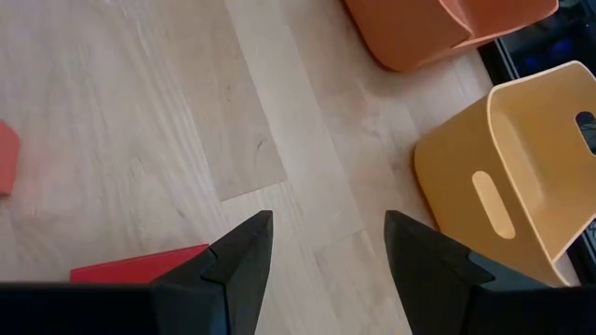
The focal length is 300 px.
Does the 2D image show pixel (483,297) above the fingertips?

No.

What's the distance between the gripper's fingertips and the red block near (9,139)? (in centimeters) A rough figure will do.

15 centimeters.

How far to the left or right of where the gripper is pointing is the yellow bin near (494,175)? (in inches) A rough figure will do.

4 inches right.

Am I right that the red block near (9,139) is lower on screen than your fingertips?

No.

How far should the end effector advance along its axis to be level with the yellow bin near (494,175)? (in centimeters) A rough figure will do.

8 centimeters.

